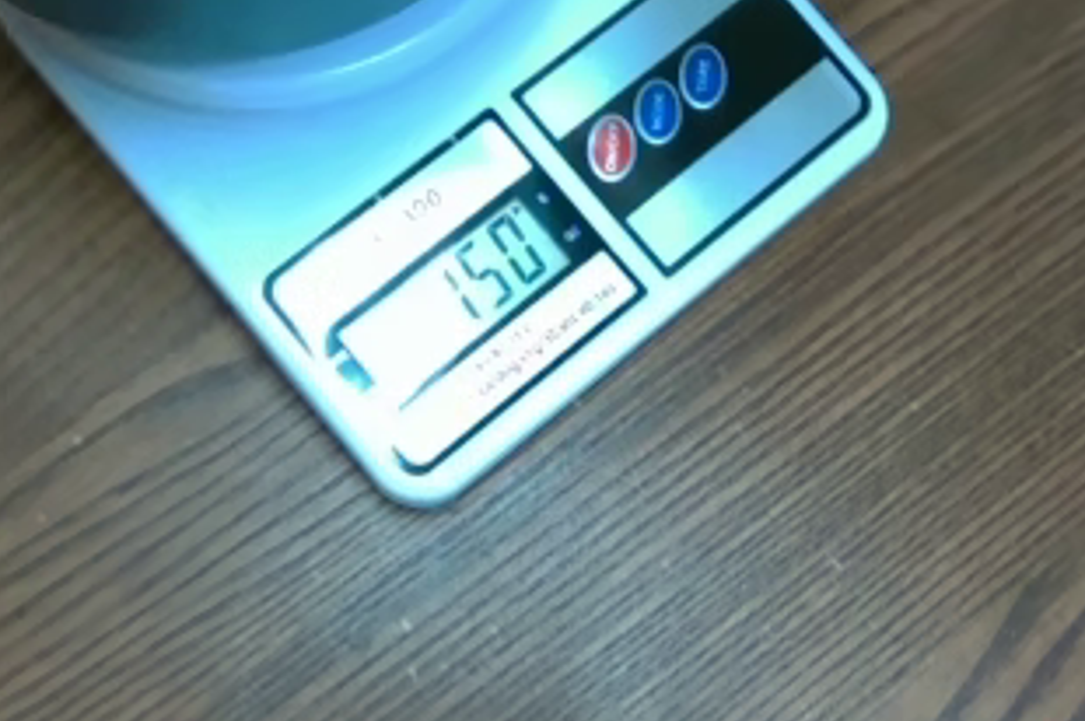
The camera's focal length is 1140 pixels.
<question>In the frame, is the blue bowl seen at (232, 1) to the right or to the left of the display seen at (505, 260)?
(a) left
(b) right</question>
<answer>(a) left</answer>
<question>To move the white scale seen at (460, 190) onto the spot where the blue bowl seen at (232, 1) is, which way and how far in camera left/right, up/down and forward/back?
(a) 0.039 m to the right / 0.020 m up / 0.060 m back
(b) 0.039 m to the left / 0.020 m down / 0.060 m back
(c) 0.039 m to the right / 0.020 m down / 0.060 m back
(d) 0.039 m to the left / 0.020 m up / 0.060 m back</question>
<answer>(d) 0.039 m to the left / 0.020 m up / 0.060 m back</answer>
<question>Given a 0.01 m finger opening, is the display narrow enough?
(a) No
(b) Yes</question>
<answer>(a) No</answer>
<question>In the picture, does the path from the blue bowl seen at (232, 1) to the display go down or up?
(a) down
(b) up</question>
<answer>(a) down</answer>
